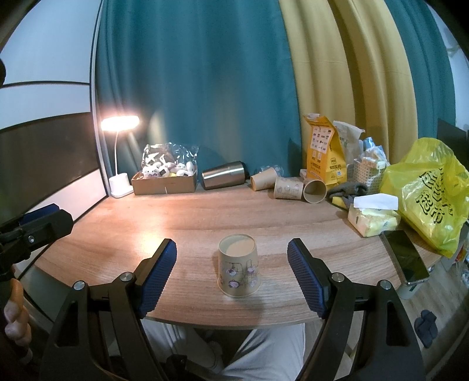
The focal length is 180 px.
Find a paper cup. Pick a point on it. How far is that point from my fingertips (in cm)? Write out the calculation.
Where the fingertips would meet: at (234, 242), depth: about 12.9 cm
Paper cup: at (238, 262), depth: about 22.7 cm
Ahead = object depth - fingertip depth = 22.7 - 12.9 = 9.8 cm
Right of the fingertips: about 0.7 cm
Down from the fingertips: about 5.6 cm
Straight-line distance = sqrt(ahead^2 + right^2 + down^2) = sqrt(9.8^2 + 0.7^2 + 5.6^2) = 11.3 cm
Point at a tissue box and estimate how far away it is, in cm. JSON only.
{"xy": [370, 222], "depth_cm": 30.5}
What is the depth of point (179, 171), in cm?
65.8
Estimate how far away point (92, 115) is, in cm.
52.0
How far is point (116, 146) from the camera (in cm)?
63.5
